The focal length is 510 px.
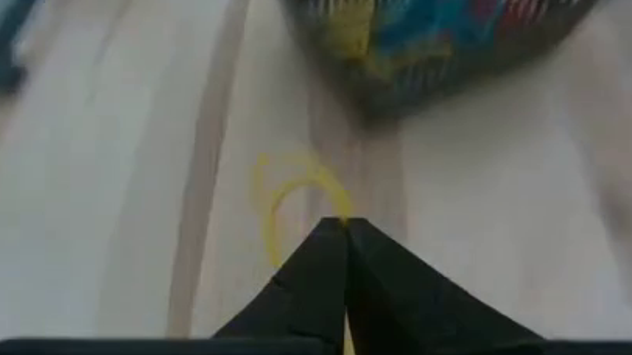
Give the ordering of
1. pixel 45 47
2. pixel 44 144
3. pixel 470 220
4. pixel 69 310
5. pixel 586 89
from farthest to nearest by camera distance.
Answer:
pixel 45 47 → pixel 586 89 → pixel 44 144 → pixel 470 220 → pixel 69 310

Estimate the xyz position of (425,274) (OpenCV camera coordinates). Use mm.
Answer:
(17, 15, 79)

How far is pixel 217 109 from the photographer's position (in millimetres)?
269

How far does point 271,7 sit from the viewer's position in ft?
1.047

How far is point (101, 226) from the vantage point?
0.752ft

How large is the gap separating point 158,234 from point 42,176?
7.1 centimetres

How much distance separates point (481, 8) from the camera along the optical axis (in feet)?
0.989

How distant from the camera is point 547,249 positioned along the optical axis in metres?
0.223

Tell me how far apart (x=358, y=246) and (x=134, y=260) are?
15.8cm

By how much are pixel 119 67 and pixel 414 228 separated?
191 millimetres

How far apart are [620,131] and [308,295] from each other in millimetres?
248

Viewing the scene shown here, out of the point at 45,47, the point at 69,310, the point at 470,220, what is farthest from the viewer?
the point at 45,47

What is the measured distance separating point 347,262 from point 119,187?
0.607ft

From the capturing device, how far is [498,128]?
0.262 m

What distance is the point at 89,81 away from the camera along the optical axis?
28.2cm

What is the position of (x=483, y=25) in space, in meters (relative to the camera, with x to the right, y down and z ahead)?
(0.097, -0.088, 0.291)

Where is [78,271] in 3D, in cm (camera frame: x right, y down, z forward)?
(-10.3, 4.1, 21.7)

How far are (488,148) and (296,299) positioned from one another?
20.7 cm

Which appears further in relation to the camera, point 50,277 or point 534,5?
point 534,5

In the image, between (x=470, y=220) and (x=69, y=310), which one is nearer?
(x=69, y=310)

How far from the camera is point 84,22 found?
12.29 inches

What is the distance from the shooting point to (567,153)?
252 millimetres

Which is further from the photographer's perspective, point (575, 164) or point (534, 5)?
point (534, 5)
